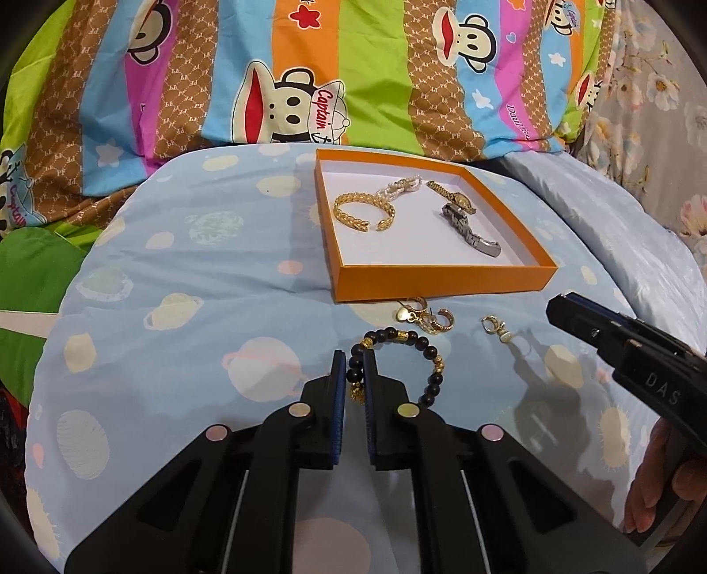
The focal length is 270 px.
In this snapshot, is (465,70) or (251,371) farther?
(465,70)

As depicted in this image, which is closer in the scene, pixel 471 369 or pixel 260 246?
pixel 471 369

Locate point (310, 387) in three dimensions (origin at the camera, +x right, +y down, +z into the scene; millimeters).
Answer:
(-15, 36, 93)

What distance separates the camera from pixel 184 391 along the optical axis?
0.403ft

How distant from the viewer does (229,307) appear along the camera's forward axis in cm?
16.6

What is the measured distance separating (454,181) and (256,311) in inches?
12.40

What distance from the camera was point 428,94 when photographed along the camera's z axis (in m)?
0.438

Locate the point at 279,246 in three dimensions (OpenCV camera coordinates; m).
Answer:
(-0.059, -0.032, 0.211)

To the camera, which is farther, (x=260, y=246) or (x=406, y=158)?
(x=406, y=158)

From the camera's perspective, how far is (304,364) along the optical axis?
0.487 feet

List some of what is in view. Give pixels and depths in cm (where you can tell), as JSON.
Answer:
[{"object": "black bead bracelet", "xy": [409, 340]}, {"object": "bed", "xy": [177, 274], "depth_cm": 17.5}]

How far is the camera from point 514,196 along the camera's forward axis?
0.377m

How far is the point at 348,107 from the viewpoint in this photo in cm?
43.0

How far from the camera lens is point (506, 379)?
0.156 m

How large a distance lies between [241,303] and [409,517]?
0.163m

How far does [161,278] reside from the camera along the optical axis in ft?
0.558

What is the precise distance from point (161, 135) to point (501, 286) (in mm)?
573

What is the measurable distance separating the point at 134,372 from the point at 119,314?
0.172ft
